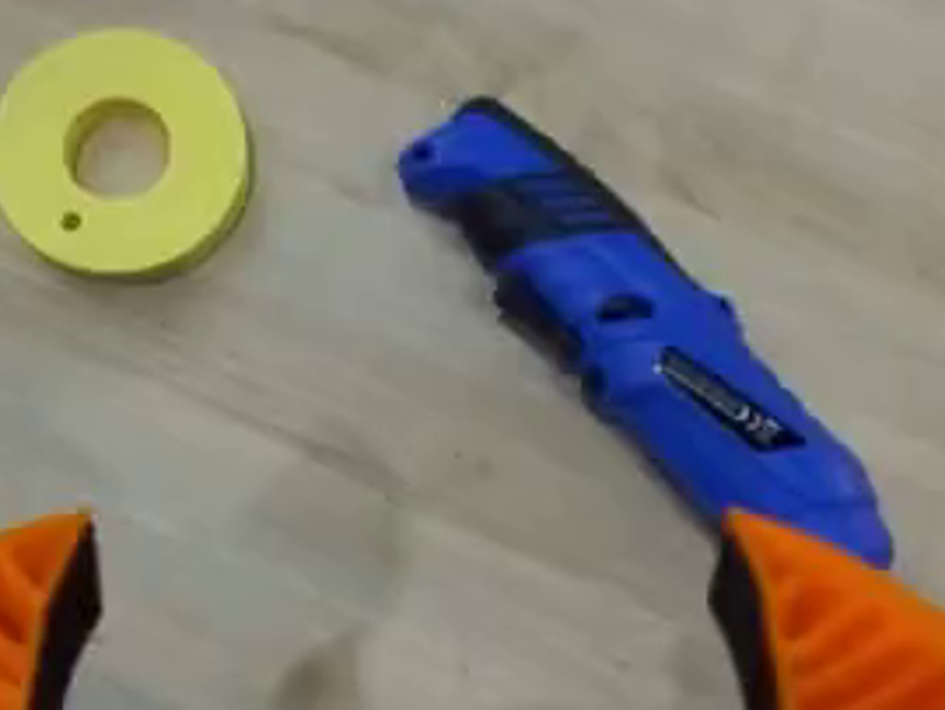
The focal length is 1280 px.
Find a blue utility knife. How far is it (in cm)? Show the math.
Pixel: (642, 344)
Edges: (591, 410), (716, 293)
Apparent size = √((716 − 591)² + (410 − 293)²) = 171 px
Actual size ≈ 5.5 cm
Distance = focal length × actual size / apparent size = 1280 × 5.5 / 171 = 41.2 cm
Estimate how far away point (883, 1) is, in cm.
46.9
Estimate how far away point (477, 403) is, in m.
0.443
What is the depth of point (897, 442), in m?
0.442
